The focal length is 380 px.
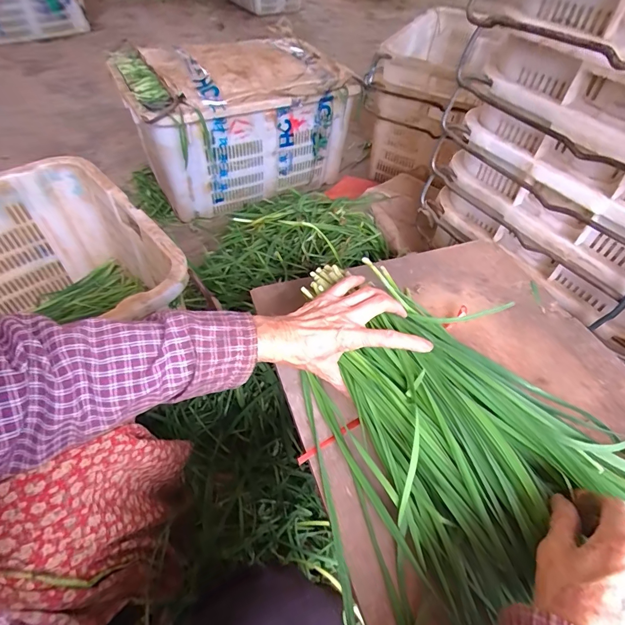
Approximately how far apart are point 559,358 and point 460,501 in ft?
0.90

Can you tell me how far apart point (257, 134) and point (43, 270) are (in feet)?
2.04

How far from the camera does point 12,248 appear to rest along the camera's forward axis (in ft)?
2.49

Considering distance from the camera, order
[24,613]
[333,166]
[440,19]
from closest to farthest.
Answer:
[24,613]
[333,166]
[440,19]

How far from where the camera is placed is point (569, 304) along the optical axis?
1.973 feet

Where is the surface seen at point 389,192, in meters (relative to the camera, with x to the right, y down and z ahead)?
(0.205, -0.321, 1.007)

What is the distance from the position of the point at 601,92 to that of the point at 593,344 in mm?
333

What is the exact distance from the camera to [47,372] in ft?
0.97

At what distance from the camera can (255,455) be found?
2.310 feet

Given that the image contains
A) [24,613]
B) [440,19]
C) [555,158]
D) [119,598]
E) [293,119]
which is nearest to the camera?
[24,613]

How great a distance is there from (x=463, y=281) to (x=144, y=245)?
553 millimetres

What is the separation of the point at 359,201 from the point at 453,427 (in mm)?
745

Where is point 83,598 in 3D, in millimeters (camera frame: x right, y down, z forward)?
(-218, 272, 358)

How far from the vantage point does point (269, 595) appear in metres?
0.26

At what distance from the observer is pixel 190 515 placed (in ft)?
2.01

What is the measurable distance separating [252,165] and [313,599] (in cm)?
104.7

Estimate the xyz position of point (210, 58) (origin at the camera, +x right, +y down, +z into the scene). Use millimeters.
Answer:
(-269, -665, 988)

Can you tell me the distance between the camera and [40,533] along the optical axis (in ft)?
1.12

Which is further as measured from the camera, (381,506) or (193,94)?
(193,94)

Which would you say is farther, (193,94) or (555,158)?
(193,94)

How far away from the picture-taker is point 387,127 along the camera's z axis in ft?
4.05

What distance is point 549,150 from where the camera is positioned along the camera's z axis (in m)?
0.56

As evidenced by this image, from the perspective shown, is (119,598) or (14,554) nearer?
(14,554)
